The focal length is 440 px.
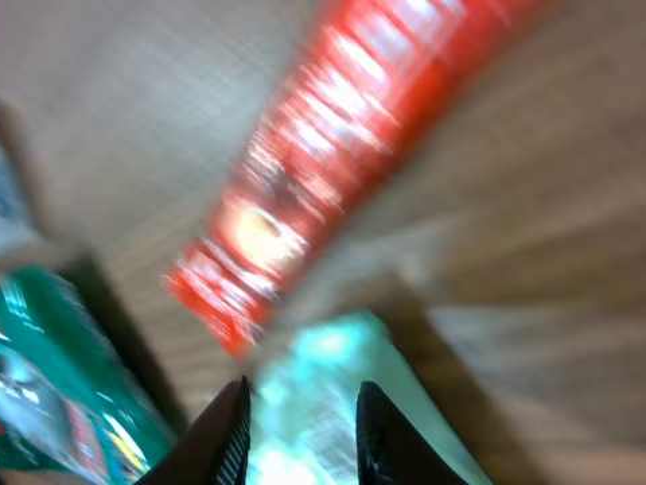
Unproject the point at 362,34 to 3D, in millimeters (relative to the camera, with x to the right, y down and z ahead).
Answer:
(7, -36, 75)

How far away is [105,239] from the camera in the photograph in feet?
0.533

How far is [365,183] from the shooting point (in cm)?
9.4

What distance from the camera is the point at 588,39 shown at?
72 mm

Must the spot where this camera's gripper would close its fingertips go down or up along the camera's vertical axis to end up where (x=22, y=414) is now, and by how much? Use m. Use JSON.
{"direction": "down", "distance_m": 0.060}

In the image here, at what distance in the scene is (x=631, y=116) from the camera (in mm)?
74

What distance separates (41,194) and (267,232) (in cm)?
12.3

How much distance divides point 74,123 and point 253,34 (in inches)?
3.24

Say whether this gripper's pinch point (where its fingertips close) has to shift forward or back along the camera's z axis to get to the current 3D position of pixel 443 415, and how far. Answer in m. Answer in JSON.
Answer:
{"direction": "forward", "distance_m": 0.022}

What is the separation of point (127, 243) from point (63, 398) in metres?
0.092

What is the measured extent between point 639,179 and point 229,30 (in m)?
0.090

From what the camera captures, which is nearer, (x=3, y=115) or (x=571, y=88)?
(x=571, y=88)

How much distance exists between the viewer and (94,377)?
6.78 inches

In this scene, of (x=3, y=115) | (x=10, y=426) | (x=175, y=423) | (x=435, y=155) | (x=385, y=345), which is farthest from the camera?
(x=10, y=426)

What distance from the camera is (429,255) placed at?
10.1 cm

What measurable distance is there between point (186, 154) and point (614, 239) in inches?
4.15

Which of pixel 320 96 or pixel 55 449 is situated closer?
pixel 320 96

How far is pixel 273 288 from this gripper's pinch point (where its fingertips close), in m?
0.035

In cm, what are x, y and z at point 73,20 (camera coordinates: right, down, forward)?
(-7.5, -6.6, 12.6)

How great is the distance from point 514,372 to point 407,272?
3.3 centimetres

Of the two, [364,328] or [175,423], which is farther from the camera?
[175,423]

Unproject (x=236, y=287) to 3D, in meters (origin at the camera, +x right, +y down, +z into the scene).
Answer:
(-0.024, 0.013, 0.122)

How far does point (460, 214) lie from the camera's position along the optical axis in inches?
3.69

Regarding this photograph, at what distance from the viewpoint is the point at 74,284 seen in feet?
0.623

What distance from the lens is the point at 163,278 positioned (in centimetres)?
15.4

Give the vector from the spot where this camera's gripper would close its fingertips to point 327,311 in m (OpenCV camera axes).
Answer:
(0.006, -0.015, 0.028)

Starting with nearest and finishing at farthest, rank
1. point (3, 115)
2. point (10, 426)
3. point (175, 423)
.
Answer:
point (3, 115), point (175, 423), point (10, 426)
